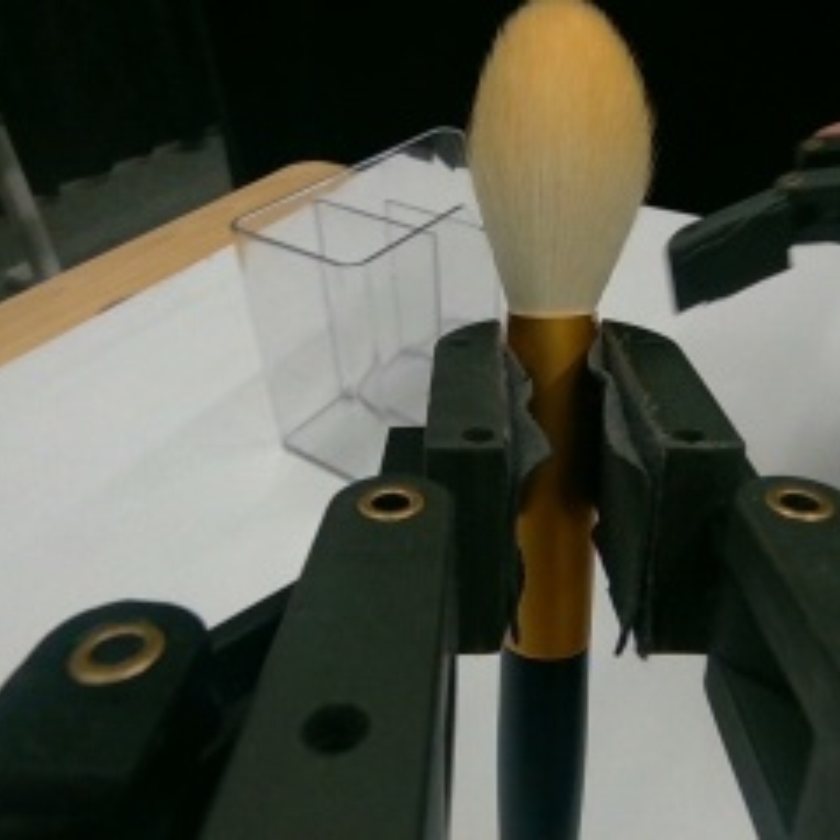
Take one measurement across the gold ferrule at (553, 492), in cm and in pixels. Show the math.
Actual size ≈ 4.5 cm
Endpoints: (553, 320), (553, 656)
Apparent size = 656 - 320 = 336 px
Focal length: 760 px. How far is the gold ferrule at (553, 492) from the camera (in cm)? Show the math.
Distance = focal length · actual size / apparent size = 760 · 4.5 / 336 = 10.2 cm
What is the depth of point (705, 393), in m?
0.09
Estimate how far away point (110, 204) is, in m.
2.17
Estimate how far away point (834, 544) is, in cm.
6.9
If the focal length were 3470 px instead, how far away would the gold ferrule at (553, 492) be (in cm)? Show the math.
Distance = focal length · actual size / apparent size = 3470 · 4.5 / 336 = 46.5 cm
